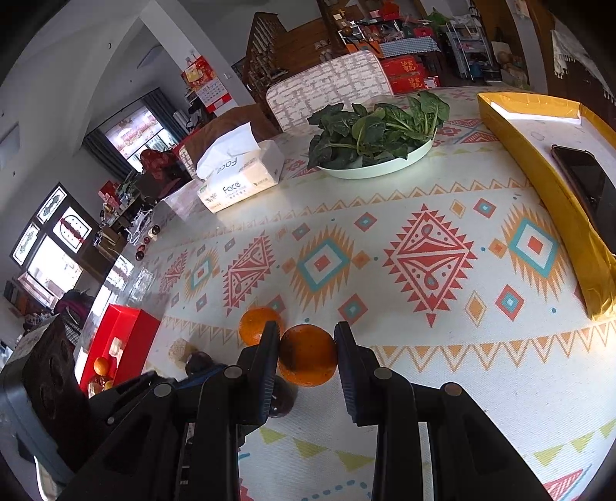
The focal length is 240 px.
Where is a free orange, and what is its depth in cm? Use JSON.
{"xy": [256, 323], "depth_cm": 16.3}
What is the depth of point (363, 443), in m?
0.105
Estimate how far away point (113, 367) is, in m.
0.281
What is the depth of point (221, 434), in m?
0.049
